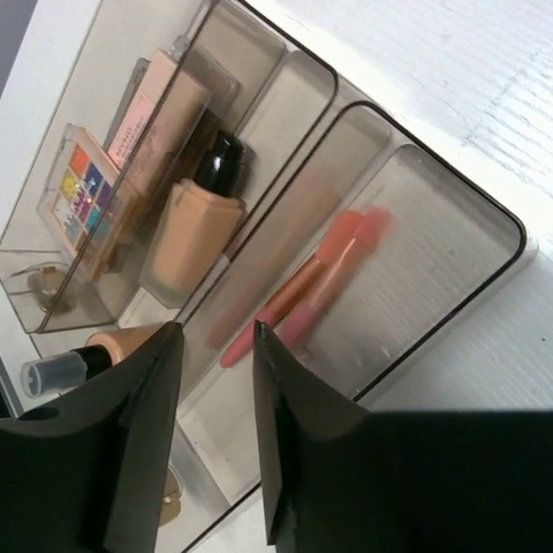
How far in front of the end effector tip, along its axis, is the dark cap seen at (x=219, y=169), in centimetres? 11.7 centimetres.
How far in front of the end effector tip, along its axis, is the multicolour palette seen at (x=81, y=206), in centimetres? 13.0 centimetres.
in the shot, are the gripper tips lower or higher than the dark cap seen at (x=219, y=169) Lower.
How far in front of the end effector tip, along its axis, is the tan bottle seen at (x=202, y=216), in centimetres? 9.8 centimetres.
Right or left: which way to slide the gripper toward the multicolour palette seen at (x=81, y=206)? Left.
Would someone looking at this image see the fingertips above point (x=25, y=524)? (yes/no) Yes.
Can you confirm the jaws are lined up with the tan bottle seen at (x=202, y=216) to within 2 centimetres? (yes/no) No.
